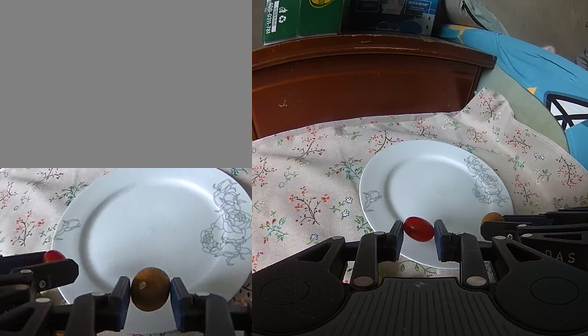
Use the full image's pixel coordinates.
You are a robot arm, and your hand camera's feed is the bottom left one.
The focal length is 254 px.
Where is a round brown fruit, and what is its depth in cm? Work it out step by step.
Location: (150, 294)
Endpoints: (149, 312), (152, 267)
Apparent size = sqrt((152 - 149)^2 + (312 - 267)^2) = 45 px
True size ≈ 2.6 cm
Depth = focal length * true size / apparent size = 254 * 2.6 / 45 = 14.7 cm
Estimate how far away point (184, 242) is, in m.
0.232
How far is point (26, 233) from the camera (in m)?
0.292
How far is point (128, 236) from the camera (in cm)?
25.0
